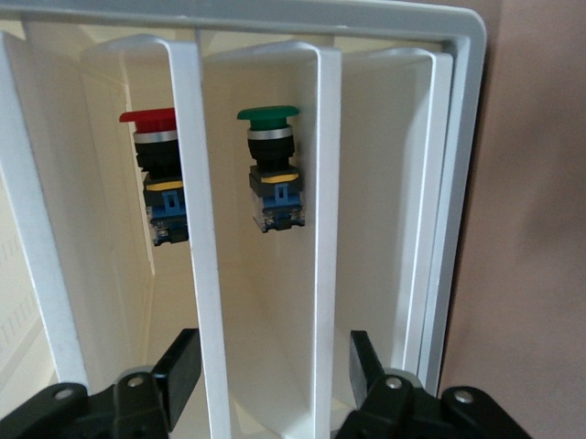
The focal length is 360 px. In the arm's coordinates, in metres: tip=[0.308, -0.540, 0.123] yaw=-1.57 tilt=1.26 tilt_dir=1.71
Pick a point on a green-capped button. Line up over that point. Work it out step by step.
Green-capped button: at (265, 118)
Where the gripper would land: (490, 312)
Error right in the picture ~ -0.073 m
Error up in the picture ~ 0.112 m
Picture right, in the arm's axes = (cos(yaw), sin(yaw)) = (cos(-1.57), sin(-1.57)) = (0.001, -1.000)
Picture up, in the arm's axes = (-sin(yaw), cos(yaw)) = (1.000, 0.001)
Move = error right * picture right + error up * picture up = -0.073 * (0.001, -1.000) + 0.112 * (1.000, 0.001) = (0.112, 0.073) m
Target = tip + move = (0.308, -0.540) + (0.112, 0.073) = (0.420, -0.467) m
Distance to move = sqrt(0.112**2 + 0.073**2) = 0.134 m
Lined up to begin with (within 0.02 m)? 0.134 >= 0.02, so no
